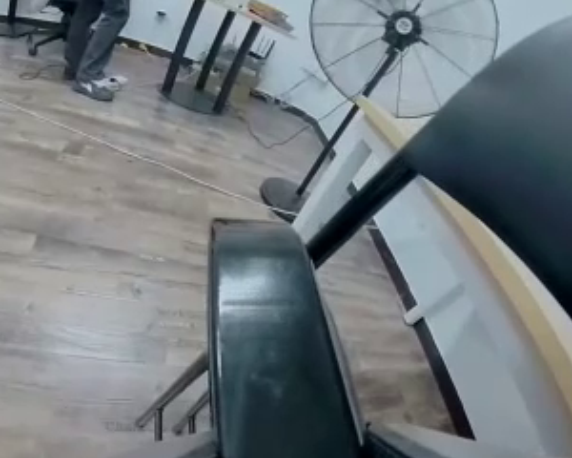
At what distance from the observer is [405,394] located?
1076 mm

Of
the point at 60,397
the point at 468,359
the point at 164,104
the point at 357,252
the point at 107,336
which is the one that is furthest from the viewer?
the point at 164,104

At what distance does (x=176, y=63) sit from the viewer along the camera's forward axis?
80.39 inches

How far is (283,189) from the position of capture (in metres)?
1.763

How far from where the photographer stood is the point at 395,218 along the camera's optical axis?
72.71 inches

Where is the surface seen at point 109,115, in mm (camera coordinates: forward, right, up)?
(1574, -1020, 695)

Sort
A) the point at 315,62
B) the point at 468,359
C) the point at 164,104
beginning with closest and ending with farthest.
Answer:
the point at 468,359 < the point at 164,104 < the point at 315,62

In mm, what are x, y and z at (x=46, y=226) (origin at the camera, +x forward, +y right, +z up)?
(884, -841, 48)

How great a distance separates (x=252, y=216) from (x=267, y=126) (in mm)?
1409

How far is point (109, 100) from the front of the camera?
1702mm

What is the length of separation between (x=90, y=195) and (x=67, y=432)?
0.884m

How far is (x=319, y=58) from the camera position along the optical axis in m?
1.290

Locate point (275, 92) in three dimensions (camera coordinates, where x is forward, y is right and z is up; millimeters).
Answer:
(3203, -126, 1524)

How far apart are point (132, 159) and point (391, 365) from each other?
1.590m

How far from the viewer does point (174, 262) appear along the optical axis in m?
1.039

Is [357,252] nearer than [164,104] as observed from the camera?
Yes

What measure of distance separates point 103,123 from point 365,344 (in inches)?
70.77

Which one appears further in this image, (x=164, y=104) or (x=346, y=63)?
(x=164, y=104)

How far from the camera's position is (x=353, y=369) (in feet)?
3.473

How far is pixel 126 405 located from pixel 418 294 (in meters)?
1.488

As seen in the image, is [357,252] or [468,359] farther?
[357,252]

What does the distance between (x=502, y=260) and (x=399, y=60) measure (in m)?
1.262

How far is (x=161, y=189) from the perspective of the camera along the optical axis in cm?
130.1
